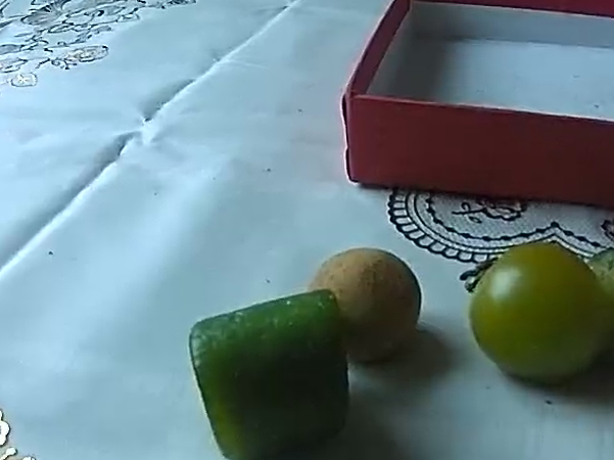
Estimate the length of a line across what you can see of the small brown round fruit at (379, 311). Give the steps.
True span ≈ 2.9 cm
Edges: (347, 249), (399, 351)
Span in the image = sqrt((399 - 347)^2 + (351 - 249)^2) = 114 px
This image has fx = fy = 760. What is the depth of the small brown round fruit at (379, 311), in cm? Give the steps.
Distance from the camera = focal length * true span / span in the image = 760 * 2.9 / 114 = 19.3 cm
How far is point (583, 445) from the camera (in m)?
0.169
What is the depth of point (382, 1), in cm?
46.9
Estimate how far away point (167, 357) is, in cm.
20.2
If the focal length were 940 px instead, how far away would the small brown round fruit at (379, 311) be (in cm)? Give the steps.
Distance from the camera = focal length * true span / span in the image = 940 * 2.9 / 114 = 23.9 cm
